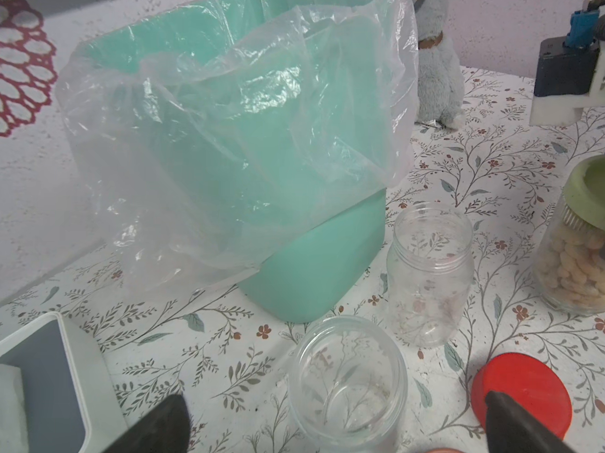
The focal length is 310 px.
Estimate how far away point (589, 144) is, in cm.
48.0
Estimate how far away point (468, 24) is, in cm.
73.8
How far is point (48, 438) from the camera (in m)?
0.251
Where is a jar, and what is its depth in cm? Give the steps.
Position in the image: (583, 285)
Edge pixels: (591, 157), (597, 313)
Size in the image = √((597 - 591)² + (313 - 157)²) = 156 px
Actual size ≈ 13.2 cm
Depth = focal length × actual size / size in the image = 310 × 13.2 / 156 = 26.2 cm
